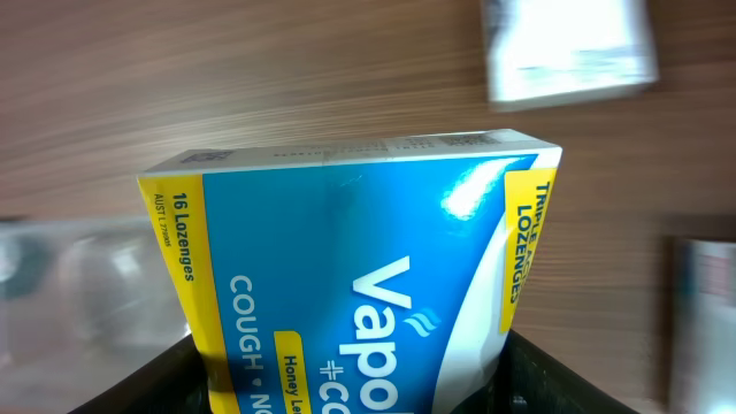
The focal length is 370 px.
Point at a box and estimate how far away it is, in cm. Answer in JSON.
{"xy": [349, 248], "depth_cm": 7.0}
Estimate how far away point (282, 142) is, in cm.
31.5
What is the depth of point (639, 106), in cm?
24.2
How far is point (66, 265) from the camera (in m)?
0.384
